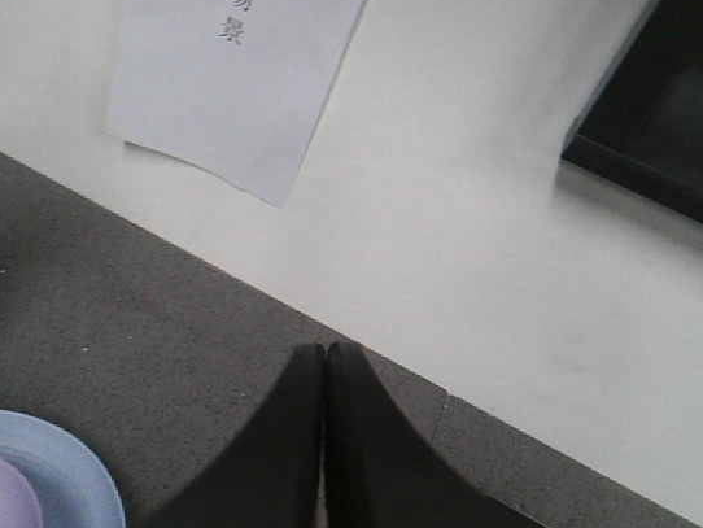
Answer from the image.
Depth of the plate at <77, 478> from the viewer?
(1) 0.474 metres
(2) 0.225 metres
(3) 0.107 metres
1

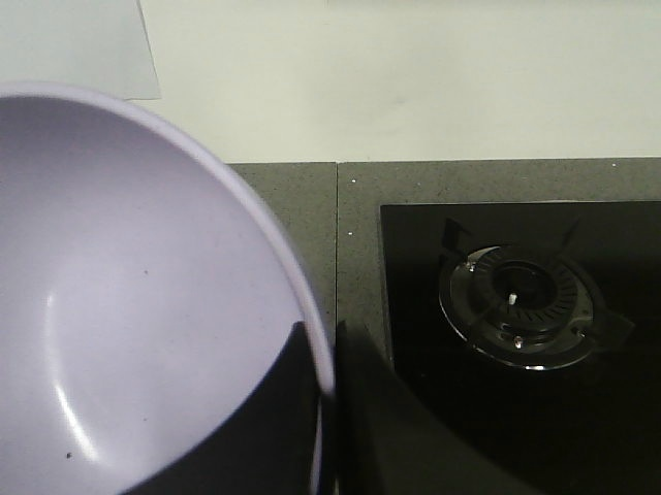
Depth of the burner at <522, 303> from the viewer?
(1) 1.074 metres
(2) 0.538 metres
2

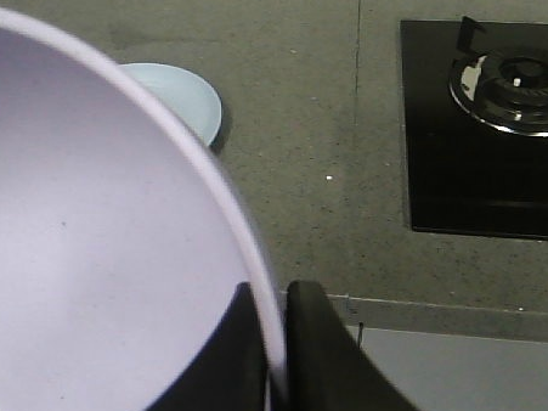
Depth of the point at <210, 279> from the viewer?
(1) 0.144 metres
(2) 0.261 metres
1

